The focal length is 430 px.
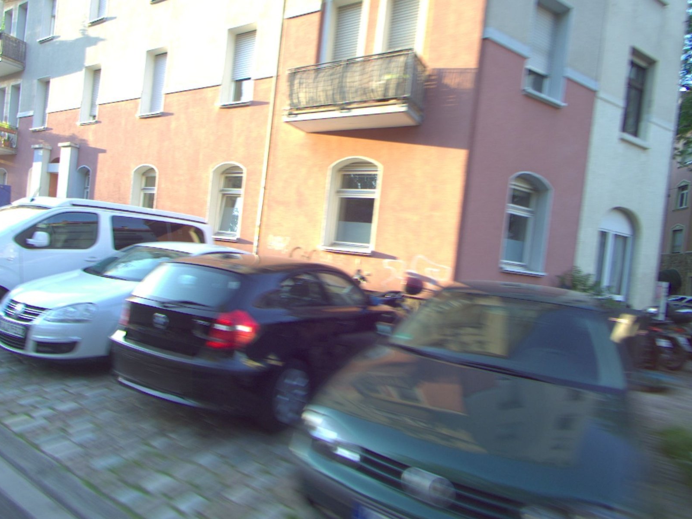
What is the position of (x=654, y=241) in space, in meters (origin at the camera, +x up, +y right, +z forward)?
(0.46, 8.16, 11.67)

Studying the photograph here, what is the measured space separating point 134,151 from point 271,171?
6022mm

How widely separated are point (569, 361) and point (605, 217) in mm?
9764

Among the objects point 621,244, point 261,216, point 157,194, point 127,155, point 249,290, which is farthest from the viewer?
point 127,155

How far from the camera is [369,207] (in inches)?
551

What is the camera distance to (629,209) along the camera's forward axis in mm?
11069

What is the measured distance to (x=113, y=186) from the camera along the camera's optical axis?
558 inches

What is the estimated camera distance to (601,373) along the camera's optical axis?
2.65m

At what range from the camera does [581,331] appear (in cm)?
289

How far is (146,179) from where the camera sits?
14.1 metres

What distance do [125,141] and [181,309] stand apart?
1284cm

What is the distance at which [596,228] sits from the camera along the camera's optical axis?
10466 mm

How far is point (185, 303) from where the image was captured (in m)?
3.32

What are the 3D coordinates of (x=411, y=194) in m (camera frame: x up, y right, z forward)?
(1.25, 1.32, 8.67)

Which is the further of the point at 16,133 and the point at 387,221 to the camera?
the point at 16,133

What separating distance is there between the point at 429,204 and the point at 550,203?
9.64ft

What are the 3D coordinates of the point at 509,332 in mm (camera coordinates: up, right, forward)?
(-478, 1101, 2922)

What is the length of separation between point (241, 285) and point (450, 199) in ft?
19.2

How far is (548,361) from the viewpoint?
2.66 meters

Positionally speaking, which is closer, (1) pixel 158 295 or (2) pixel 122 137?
(1) pixel 158 295

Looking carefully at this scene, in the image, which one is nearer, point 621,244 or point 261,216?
point 261,216

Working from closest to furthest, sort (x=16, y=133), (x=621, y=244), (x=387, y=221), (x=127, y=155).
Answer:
(x=387, y=221) → (x=621, y=244) → (x=127, y=155) → (x=16, y=133)

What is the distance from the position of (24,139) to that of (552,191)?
20.2 metres
